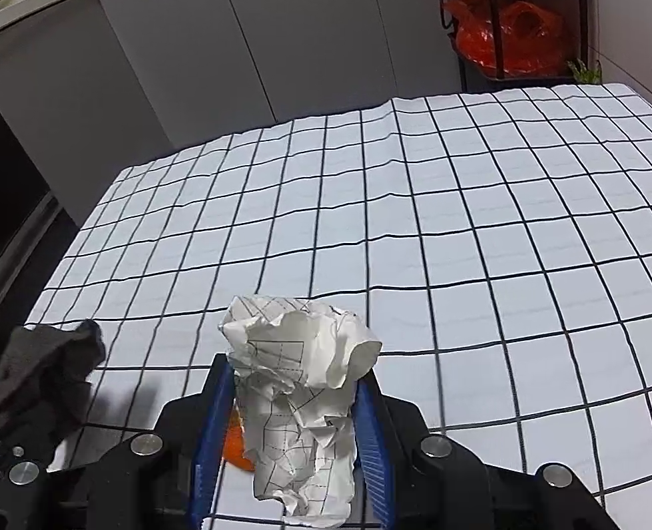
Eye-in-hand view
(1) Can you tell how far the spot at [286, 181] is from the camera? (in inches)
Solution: 14.6
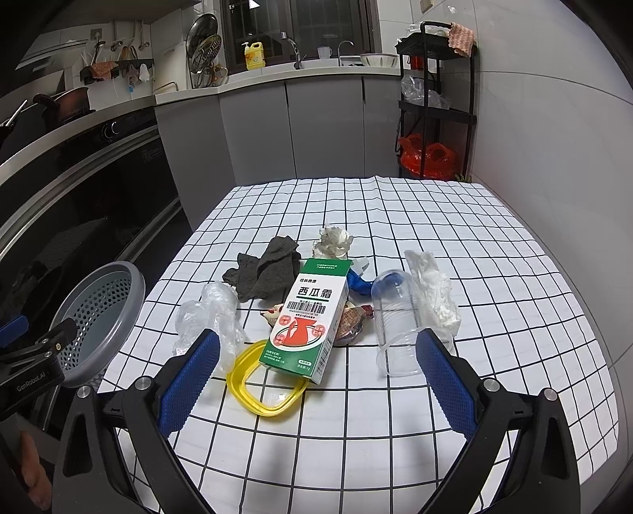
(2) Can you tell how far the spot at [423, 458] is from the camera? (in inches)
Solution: 5.5
